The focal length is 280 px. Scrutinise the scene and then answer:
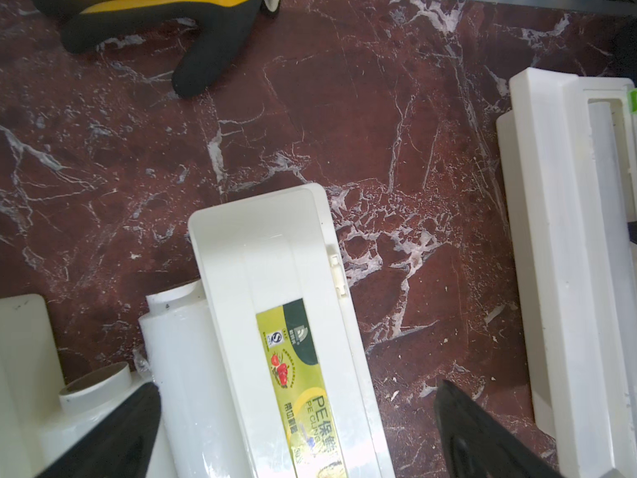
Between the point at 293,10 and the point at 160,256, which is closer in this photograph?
the point at 160,256

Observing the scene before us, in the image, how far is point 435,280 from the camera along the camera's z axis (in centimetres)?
31.0

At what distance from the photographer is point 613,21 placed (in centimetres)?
42.2

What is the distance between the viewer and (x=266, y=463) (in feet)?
0.525

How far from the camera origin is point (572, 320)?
0.758 feet

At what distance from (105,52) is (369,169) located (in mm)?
253

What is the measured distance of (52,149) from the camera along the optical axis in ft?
0.663

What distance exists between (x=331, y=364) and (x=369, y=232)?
0.145 metres

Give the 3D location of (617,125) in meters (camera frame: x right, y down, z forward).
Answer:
(0.287, -0.103, 0.293)

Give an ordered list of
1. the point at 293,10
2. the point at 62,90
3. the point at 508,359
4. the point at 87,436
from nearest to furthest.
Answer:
1. the point at 87,436
2. the point at 62,90
3. the point at 293,10
4. the point at 508,359

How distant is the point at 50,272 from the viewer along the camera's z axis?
19.9 cm

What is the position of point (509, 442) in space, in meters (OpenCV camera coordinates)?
(0.046, 0.046, 0.072)

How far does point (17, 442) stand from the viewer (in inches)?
5.54

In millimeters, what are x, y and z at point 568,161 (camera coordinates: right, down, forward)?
(194, -57, 234)

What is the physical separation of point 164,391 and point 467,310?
0.302 meters

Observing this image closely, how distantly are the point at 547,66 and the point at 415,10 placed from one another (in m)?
0.195

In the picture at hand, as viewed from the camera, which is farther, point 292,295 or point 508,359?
point 508,359

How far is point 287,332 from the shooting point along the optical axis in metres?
0.167

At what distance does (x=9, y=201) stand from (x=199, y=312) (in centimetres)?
17.0

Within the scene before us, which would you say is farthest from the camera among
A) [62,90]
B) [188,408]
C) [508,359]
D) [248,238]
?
[508,359]

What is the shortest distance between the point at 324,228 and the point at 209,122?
0.500 ft

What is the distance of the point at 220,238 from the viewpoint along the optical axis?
0.509ft

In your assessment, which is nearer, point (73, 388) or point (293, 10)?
point (73, 388)
